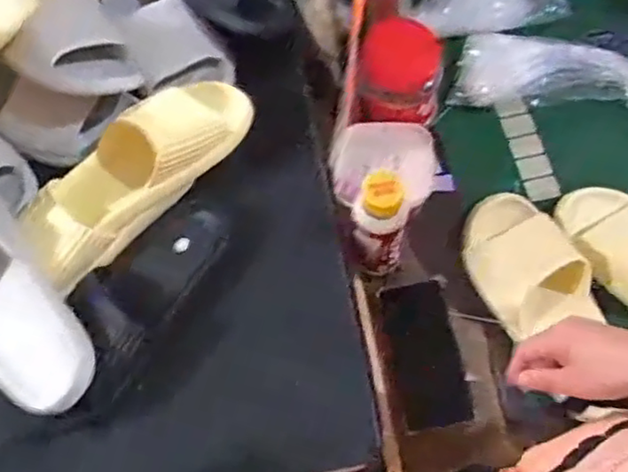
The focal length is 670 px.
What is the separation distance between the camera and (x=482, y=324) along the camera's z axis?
2.452 ft

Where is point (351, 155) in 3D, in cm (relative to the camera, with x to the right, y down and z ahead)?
(4.4, -9.3, 77.4)

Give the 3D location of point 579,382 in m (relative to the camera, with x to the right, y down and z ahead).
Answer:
(0.210, 0.116, 0.531)

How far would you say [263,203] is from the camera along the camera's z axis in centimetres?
73.7

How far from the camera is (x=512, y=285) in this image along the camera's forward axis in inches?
29.61

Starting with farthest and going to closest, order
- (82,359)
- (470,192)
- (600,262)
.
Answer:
(470,192), (600,262), (82,359)

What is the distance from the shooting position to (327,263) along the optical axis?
76.3 cm

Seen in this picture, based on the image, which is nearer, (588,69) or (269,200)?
(269,200)

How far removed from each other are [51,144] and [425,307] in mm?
458

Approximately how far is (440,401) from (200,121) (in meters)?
0.386

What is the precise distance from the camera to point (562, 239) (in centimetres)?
75.4

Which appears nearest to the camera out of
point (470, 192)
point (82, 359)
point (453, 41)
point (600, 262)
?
point (82, 359)

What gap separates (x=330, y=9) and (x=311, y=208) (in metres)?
0.214

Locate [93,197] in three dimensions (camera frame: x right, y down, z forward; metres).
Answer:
(-0.229, -0.040, 0.697)

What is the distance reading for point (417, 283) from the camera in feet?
2.527

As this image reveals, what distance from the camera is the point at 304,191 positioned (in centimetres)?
76.3

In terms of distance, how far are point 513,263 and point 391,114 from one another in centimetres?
22.4

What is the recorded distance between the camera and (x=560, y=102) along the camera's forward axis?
84.0 centimetres

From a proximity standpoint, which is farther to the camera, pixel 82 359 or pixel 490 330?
pixel 490 330

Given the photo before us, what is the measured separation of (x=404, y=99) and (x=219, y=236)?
0.279 meters

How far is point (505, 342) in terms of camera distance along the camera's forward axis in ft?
2.413

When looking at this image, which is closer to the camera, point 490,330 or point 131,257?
point 131,257

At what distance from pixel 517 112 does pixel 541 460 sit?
18.44 inches
